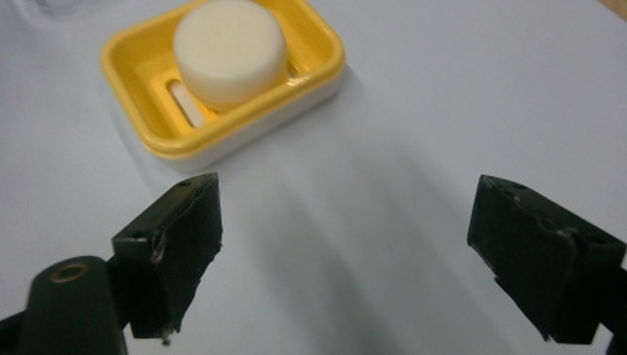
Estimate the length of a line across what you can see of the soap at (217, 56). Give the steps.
Physical size ≈ 6.3 cm
Edges: (180, 75), (280, 25)
Size in pixels = √((280 − 180)² + (75 − 25)²) = 112 px
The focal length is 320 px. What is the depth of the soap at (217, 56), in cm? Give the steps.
Distance from the camera = focal length × physical size ÷ size in pixels = 320 × 6.3 ÷ 112 = 18.0 cm
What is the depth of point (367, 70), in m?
0.235
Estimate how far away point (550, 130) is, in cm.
22.4
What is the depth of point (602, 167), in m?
0.215
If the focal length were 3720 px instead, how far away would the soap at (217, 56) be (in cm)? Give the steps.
Distance from the camera = focal length × physical size ÷ size in pixels = 3720 × 6.3 ÷ 112 = 209.2 cm
